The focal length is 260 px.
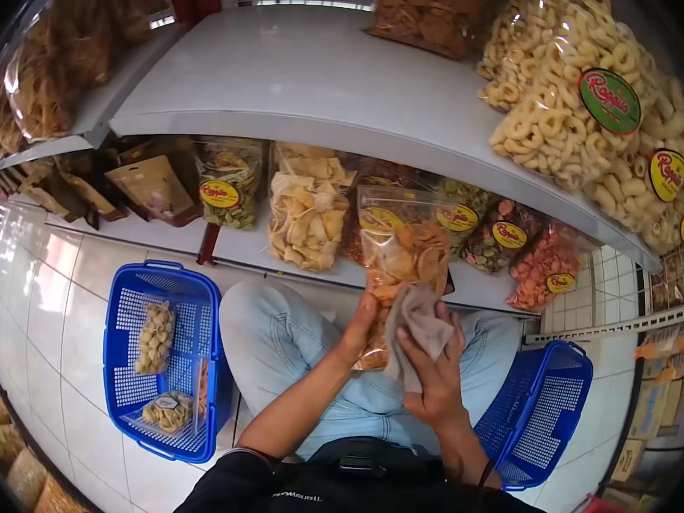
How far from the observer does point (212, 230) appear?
580 mm

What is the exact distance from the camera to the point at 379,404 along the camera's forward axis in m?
0.483

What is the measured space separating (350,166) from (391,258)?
277 mm

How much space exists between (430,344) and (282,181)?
36.7cm

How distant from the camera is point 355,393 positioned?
0.469 metres

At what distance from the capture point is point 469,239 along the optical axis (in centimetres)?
56.8

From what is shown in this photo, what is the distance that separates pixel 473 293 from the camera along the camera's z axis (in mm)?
591

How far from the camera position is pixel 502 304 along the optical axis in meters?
0.597

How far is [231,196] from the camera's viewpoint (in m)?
0.495

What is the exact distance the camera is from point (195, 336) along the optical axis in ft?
1.975

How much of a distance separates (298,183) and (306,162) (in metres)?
0.050

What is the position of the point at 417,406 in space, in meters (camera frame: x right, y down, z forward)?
(0.099, 0.195, 0.292)

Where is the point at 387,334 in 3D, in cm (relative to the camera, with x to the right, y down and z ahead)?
(4.8, 8.3, 27.0)

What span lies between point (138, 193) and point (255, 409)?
1.700ft

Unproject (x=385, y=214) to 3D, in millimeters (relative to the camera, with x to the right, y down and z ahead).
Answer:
(82, -79, 493)

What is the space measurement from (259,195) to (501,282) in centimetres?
65.1

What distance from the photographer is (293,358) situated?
39.4cm
